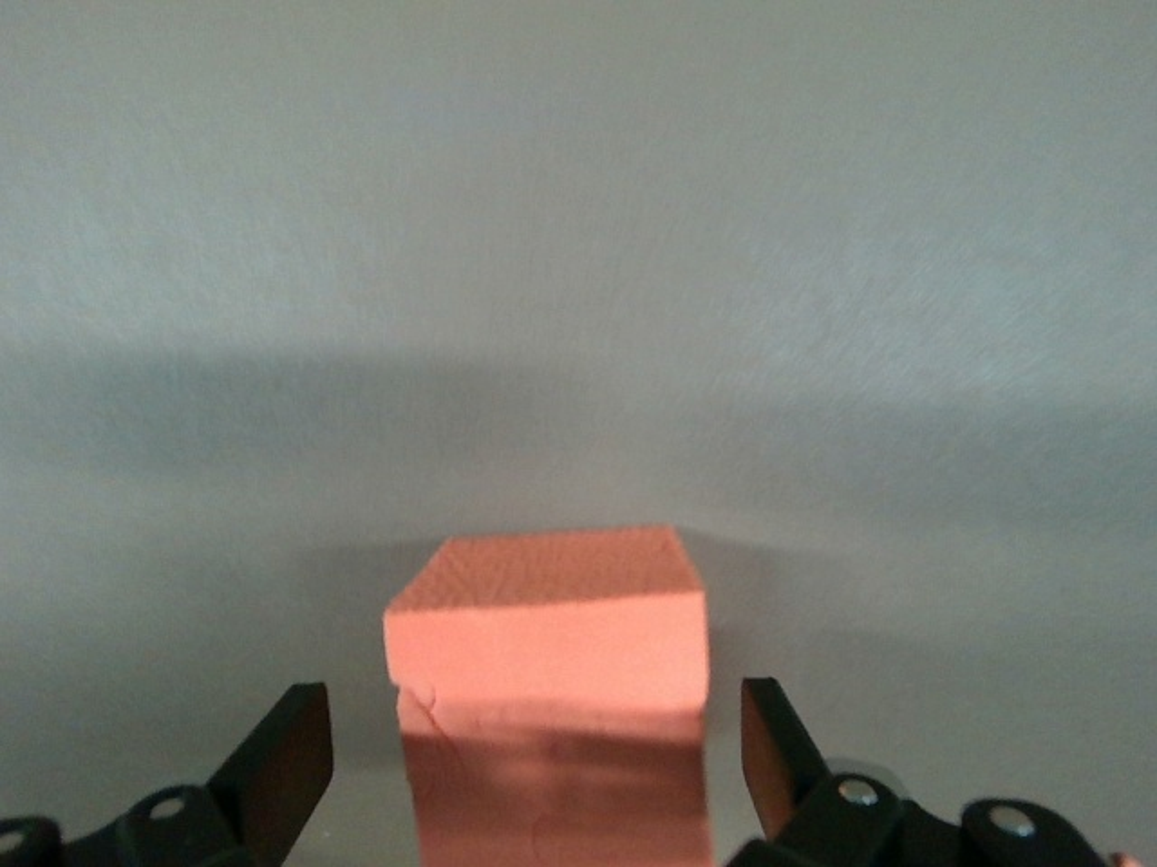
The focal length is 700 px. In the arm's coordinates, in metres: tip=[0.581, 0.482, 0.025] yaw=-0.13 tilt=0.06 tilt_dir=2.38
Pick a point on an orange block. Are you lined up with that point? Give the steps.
Orange block: pixel (548, 624)
Where the gripper would land: (537, 690)
Gap right in the image ~ 0.006 m
Gap up in the image ~ 0.028 m
Image right, in the arm's axes = (cos(yaw), sin(yaw)) = (cos(-0.13), sin(-0.13)) = (0.992, -0.130)
Image up, in the arm's axes = (-sin(yaw), cos(yaw)) = (0.130, 0.992)
Move = gap right * image right + gap up * image up = 0.006 * (0.992, -0.130) + 0.028 * (0.130, 0.992) = (0.010, 0.027) m
Goal = tip + move = (0.581, 0.482) + (0.010, 0.027) = (0.591, 0.509) m
Distance to move = sqrt(0.010**2 + 0.027**2) = 0.029 m
Lined up (within 0.02 m)? 0.029 >= 0.02, so no
